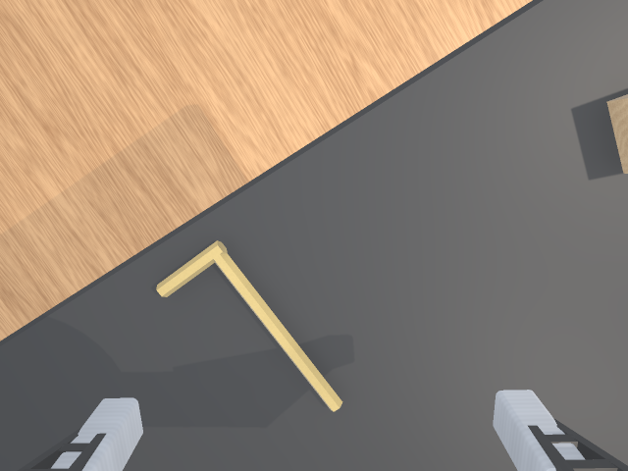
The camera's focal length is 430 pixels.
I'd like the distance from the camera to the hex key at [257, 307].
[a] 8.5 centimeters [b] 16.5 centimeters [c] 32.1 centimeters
[b]
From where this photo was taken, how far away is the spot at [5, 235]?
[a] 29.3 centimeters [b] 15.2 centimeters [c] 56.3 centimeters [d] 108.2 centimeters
[d]
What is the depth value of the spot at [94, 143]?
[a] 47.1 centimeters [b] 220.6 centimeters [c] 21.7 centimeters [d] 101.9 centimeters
[d]
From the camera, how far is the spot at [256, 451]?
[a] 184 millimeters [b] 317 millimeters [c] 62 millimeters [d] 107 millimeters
[a]
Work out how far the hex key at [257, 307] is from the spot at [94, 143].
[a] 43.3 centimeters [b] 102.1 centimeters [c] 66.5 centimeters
[b]
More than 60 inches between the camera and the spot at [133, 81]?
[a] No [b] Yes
[a]
